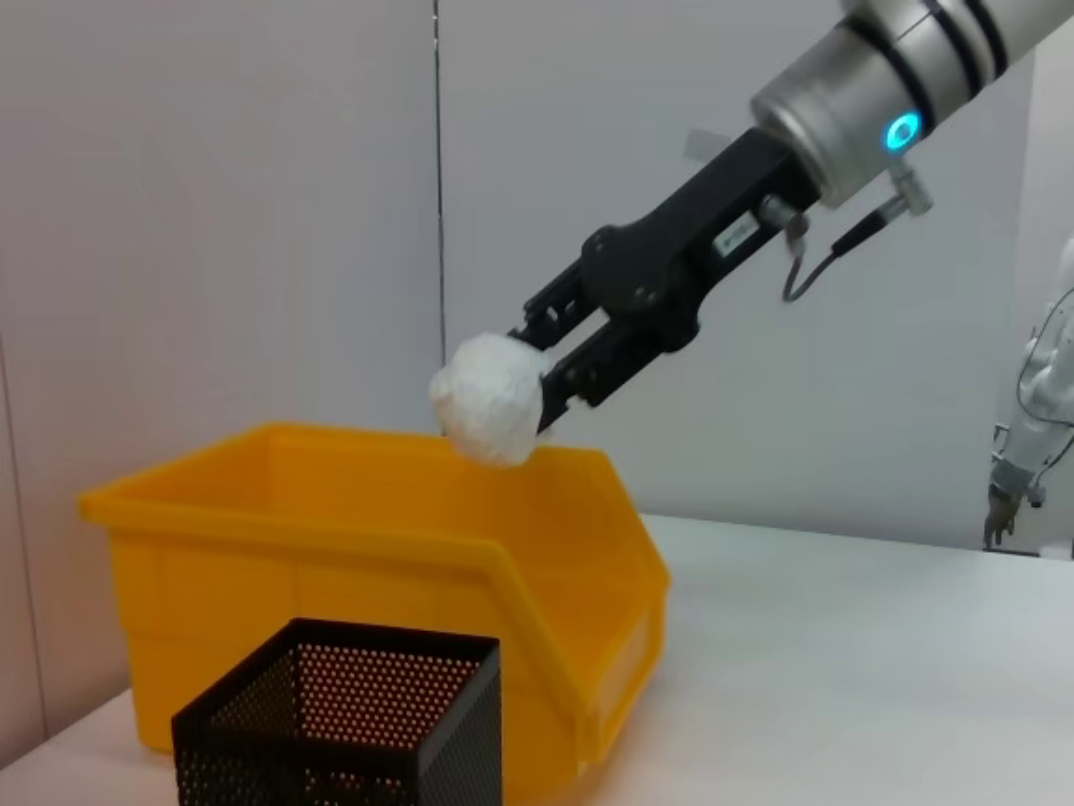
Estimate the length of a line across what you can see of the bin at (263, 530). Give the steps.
Physical span ≈ 23.6 cm
Edge pixels: (116, 589), (662, 637)
Span in pixels = sqrt((662 - 116)^2 + (637 - 589)^2) = 548 px
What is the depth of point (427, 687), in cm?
36.3
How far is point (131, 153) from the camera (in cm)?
53.5
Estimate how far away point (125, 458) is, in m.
0.552
